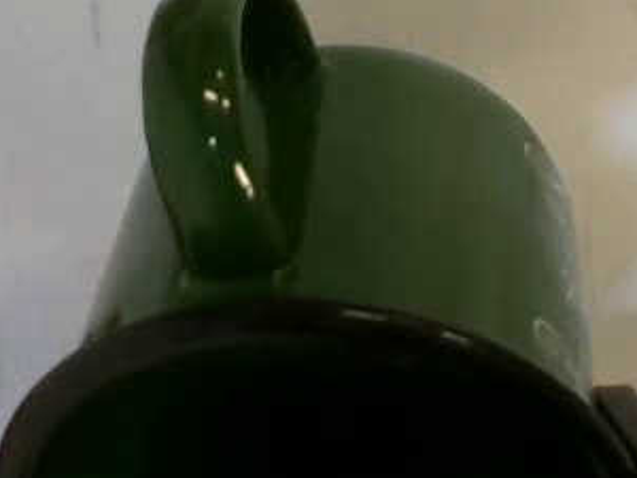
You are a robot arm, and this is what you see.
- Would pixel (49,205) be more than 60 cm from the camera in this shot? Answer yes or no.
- No
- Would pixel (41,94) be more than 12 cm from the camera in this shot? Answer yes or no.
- Yes
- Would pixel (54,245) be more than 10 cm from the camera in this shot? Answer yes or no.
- Yes
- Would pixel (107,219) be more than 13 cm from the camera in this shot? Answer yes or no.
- Yes
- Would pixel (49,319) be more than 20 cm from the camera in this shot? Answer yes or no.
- Yes
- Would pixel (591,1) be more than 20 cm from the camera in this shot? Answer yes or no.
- Yes
